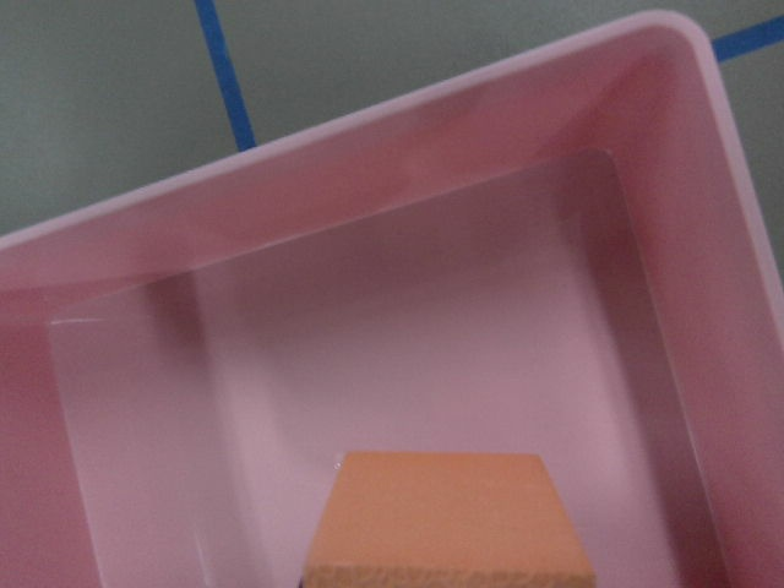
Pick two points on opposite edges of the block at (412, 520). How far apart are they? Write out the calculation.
Actual size ≈ 4.4 cm
Endpoints: (321, 520), (569, 520)
Size in the image = 569 - 321 = 248 px
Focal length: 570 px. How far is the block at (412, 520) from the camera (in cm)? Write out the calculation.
Depth = focal length * actual size / size in the image = 570 * 4.4 / 248 = 10.1 cm
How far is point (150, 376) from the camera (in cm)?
29.5
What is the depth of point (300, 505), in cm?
27.7
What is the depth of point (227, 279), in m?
0.284
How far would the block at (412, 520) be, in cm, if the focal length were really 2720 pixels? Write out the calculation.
Depth = focal length * actual size / size in the image = 2720 * 4.4 / 248 = 48.3 cm
